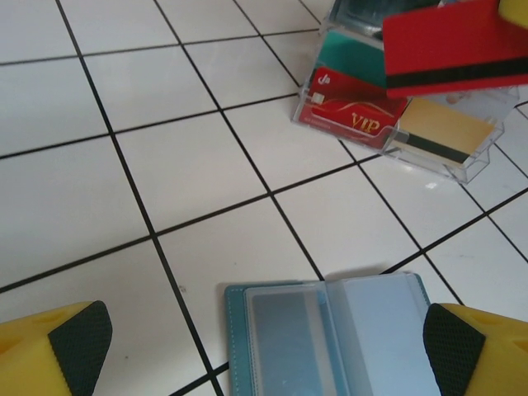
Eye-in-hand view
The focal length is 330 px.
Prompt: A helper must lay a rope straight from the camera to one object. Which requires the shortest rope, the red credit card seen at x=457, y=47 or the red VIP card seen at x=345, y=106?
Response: The red credit card

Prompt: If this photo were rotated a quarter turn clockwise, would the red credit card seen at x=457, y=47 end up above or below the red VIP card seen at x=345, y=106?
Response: Below

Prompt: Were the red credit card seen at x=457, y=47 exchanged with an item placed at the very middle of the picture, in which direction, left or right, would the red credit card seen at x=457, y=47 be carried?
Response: Left

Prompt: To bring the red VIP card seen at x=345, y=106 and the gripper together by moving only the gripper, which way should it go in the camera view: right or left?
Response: Right

